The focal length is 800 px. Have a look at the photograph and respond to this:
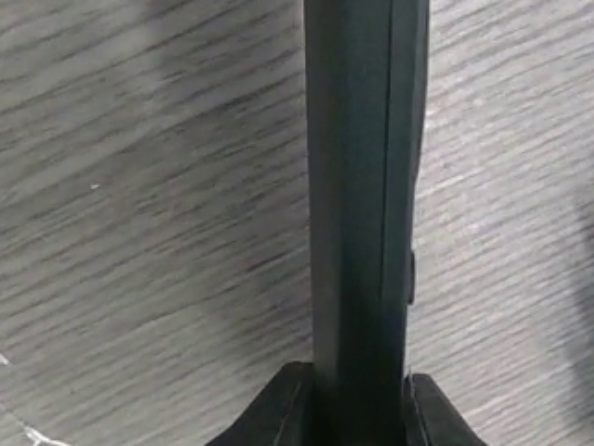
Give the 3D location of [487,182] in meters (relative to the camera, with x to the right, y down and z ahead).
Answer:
(0.038, -0.008, 0.157)

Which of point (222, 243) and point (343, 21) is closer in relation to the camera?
point (343, 21)

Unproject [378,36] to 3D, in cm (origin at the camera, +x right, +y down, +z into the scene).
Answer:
(0.9, -2.0, 8.7)

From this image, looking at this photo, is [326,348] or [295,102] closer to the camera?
[326,348]

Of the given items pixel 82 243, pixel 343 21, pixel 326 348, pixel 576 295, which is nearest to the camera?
pixel 343 21

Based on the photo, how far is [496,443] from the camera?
0.581ft

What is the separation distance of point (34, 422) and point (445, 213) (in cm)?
8.8

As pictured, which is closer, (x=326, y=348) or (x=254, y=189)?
(x=326, y=348)

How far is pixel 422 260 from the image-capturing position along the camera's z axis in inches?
6.26

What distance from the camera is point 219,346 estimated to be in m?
0.16

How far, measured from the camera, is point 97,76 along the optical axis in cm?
13.7

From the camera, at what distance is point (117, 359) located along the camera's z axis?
0.15 metres

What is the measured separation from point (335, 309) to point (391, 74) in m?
0.03

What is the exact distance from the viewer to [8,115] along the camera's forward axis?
0.14m

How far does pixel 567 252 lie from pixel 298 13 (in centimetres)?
7.4

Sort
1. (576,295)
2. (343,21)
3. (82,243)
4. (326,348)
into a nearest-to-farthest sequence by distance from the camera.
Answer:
1. (343,21)
2. (326,348)
3. (82,243)
4. (576,295)

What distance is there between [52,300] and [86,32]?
0.05 m

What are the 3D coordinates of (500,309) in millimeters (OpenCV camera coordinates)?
(43, 19, 166)

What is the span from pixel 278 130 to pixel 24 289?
0.05m

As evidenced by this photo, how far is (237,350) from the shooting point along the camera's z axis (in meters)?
0.16

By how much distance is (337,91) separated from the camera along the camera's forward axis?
0.09 m

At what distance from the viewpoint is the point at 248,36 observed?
0.459ft

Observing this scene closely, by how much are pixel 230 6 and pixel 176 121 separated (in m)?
0.02
